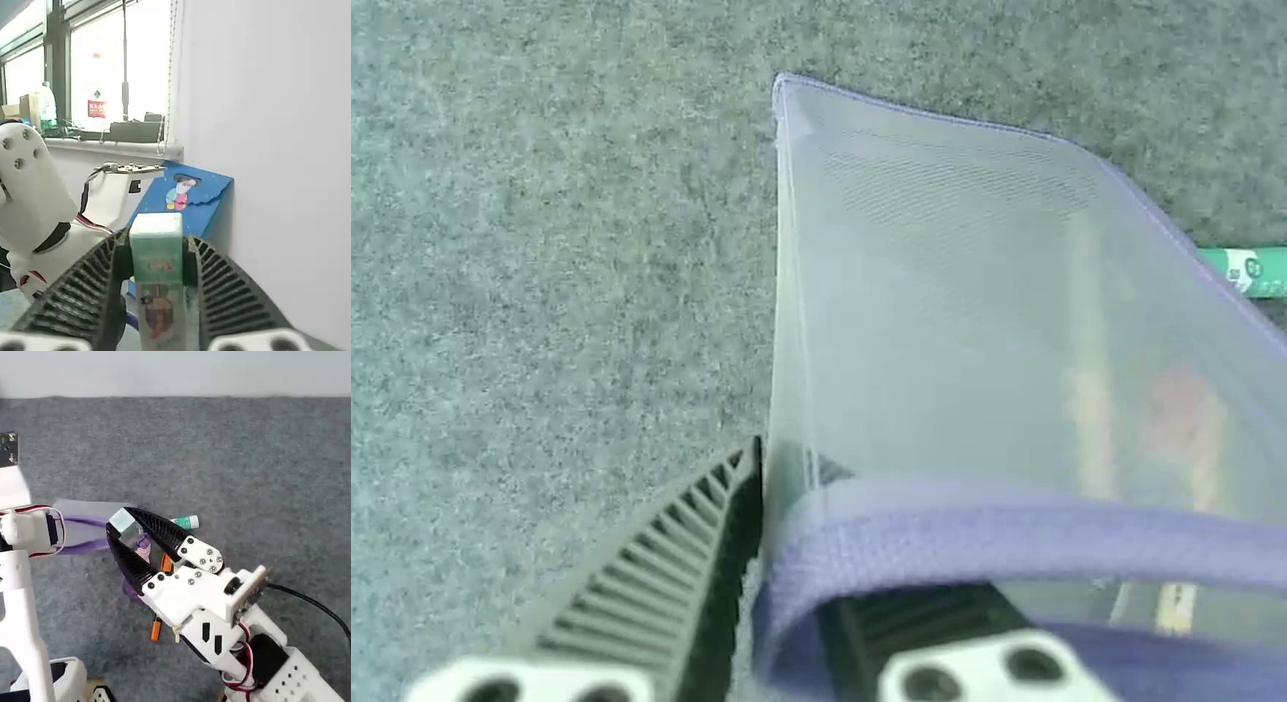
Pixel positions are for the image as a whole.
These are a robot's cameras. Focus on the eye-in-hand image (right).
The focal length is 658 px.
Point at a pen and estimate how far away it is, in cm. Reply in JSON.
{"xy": [1246, 269], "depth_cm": 24.6}
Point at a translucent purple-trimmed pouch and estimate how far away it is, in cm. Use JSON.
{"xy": [967, 322], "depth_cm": 22.3}
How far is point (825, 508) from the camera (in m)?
0.096
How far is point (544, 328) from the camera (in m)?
0.257
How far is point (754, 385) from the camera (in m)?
0.260
